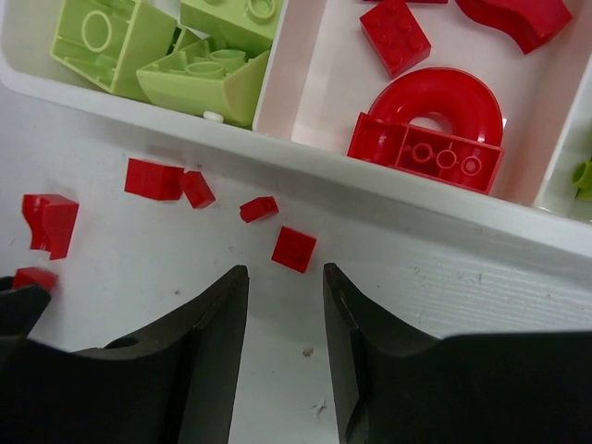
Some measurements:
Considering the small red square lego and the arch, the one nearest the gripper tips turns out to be the small red square lego.
